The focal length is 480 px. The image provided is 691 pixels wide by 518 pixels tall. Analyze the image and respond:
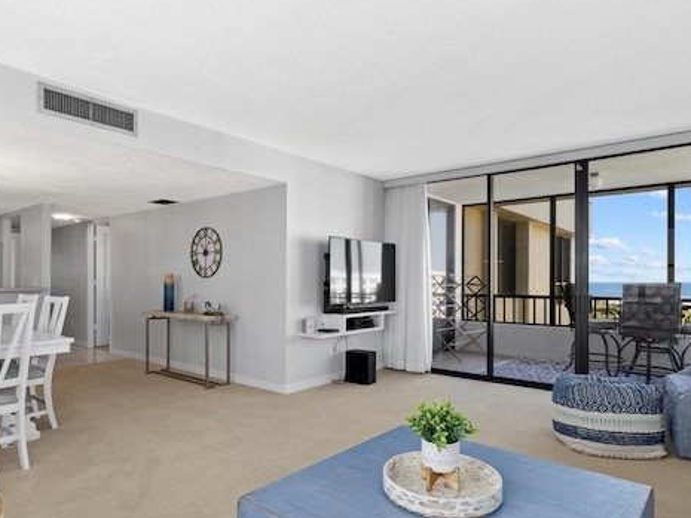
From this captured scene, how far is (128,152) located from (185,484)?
248 centimetres

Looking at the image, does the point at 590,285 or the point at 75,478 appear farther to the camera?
the point at 590,285

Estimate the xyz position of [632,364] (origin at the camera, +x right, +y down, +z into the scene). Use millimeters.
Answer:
(2862, 1062, 4928)

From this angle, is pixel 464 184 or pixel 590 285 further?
pixel 464 184

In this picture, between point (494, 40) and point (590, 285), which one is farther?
point (590, 285)

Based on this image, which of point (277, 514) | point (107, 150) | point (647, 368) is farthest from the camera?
point (647, 368)

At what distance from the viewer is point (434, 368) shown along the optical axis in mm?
6046

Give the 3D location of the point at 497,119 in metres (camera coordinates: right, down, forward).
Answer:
(1.22, -1.12, 4.00)

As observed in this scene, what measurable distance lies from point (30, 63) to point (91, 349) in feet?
19.2

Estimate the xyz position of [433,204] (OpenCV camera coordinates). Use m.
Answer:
(1.12, -0.70, 6.32)

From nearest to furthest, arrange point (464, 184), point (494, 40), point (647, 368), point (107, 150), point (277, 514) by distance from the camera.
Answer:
point (277, 514)
point (494, 40)
point (107, 150)
point (647, 368)
point (464, 184)

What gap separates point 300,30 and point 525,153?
3260 mm

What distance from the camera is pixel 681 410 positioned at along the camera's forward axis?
10.6 feet

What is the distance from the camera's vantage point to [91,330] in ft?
25.9

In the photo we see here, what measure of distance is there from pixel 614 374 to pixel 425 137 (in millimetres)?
3072

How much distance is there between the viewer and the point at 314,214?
532 cm

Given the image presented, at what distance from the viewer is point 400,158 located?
17.0ft

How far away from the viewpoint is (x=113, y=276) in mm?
7159

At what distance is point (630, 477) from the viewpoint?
2.89m

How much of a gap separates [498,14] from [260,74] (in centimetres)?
144

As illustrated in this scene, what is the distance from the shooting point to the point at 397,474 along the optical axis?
1.73 meters

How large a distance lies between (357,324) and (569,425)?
2.66 metres

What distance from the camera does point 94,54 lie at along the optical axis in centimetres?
279
